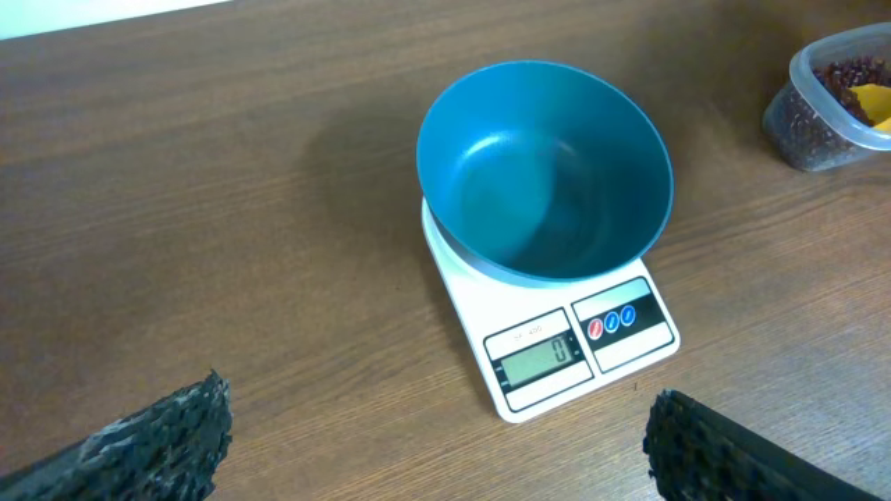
Is the display leftward or rightward of the gripper? Use a full sentence. -> To bring the tool in line with the display, nudge it right.
Looking down the gripper's axis, how far ahead of the tips is the display? Use a full sentence. -> The remaining forward travel before the fingers are even with the display is 18.9 cm.
